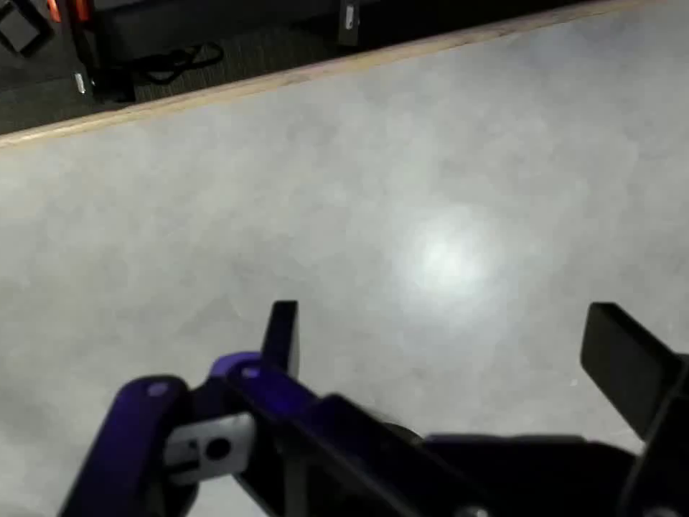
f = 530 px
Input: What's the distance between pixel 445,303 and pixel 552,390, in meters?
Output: About 0.178 meters.
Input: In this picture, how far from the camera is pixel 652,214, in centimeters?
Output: About 53.9 centimeters.
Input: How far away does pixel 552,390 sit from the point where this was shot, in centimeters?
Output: About 61.4 centimeters.
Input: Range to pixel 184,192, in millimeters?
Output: About 508 millimeters.
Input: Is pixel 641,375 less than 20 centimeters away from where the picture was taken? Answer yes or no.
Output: Yes.
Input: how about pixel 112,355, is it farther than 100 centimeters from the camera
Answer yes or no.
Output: No.
